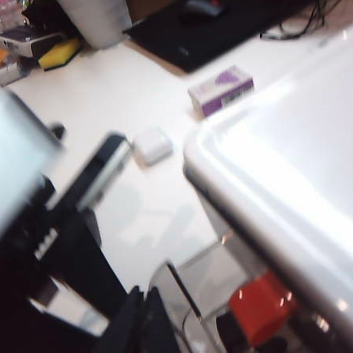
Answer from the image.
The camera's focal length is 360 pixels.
The TCP, moving up or down in the tool frame to center on the drawer @ 335,178, needs to go two centimetres up.
The drawer @ 335,178 lies ahead of the gripper tips, along the gripper axis, by three centimetres.
The TCP must translate sideways to align with the drawer @ 335,178, by six centimetres to the right.
